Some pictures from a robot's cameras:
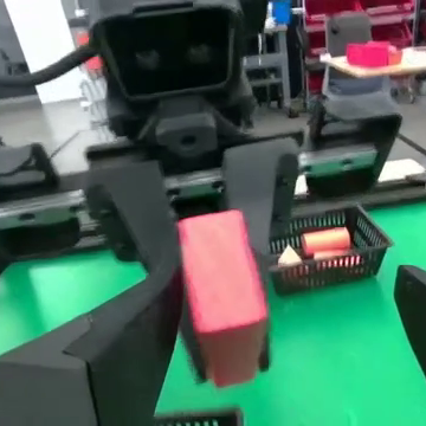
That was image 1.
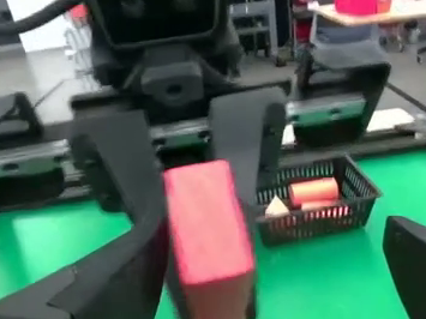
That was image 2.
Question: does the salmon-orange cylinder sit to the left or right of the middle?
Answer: Right

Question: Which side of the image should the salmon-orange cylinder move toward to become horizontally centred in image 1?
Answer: Left

